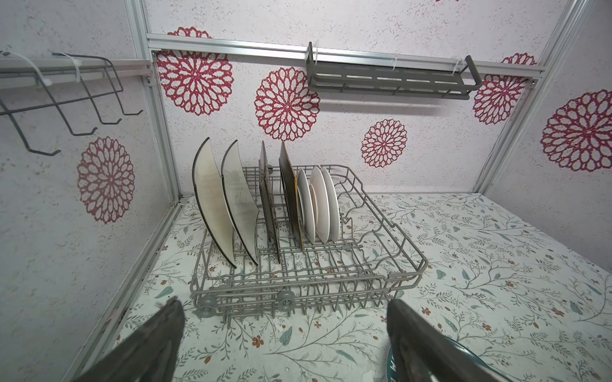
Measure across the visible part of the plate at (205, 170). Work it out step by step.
Real size ~ 22.2 cm
Edge pixels: (199, 148), (225, 258)
Size in the image = sqrt((225 - 199)**2 + (258 - 148)**2) = 113 px
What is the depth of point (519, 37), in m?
0.653
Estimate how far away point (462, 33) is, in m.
0.634
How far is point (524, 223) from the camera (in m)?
0.691
